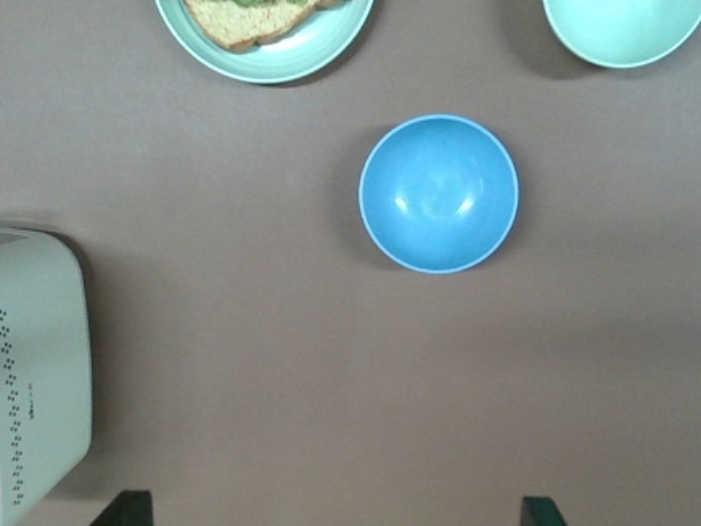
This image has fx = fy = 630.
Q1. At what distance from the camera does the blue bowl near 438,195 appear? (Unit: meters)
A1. 0.570 meters.

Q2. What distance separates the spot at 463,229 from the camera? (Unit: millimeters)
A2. 566 millimeters.

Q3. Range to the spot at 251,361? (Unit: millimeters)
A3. 630 millimeters.

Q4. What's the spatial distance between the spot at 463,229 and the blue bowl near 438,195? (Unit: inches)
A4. 1.5 inches.

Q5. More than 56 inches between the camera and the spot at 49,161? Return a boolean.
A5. False

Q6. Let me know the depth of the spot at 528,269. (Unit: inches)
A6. 23.3 inches.

